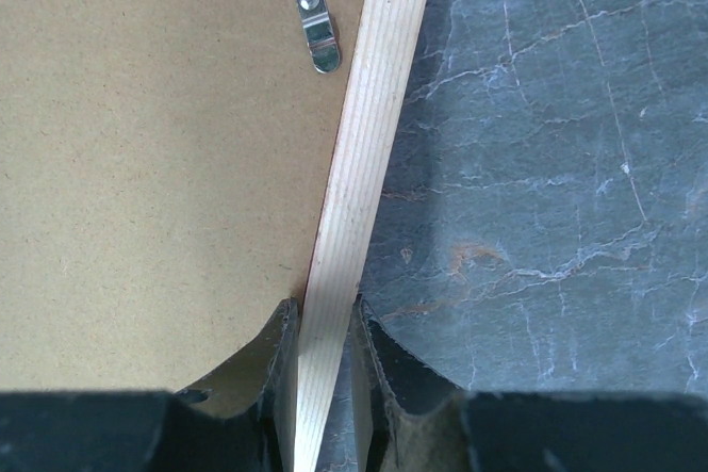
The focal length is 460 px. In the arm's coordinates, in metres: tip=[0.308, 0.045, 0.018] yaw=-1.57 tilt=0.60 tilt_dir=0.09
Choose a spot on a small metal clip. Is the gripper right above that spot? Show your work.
Small metal clip: pixel (318, 36)
Spot straight below the gripper: (327, 301)
Offset right in the picture ≈ -0.002 m
Offset up in the picture ≈ 0.082 m
Picture right, in the arm's axes = (cos(yaw), sin(yaw)) = (cos(-1.57), sin(-1.57)) = (0.001, -1.000)
Picture up, in the arm's axes = (-sin(yaw), cos(yaw)) = (1.000, 0.001)
Move = offset right * picture right + offset up * picture up = -0.002 * (0.001, -1.000) + 0.082 * (1.000, 0.001) = (0.082, 0.002) m
Goal = tip + move = (0.308, 0.045) + (0.082, 0.002) = (0.390, 0.047) m
Distance to move = sqrt(0.082^2 + 0.002^2) = 0.082 m
Lined up (within 0.02 m)? 0.082 >= 0.02, so no
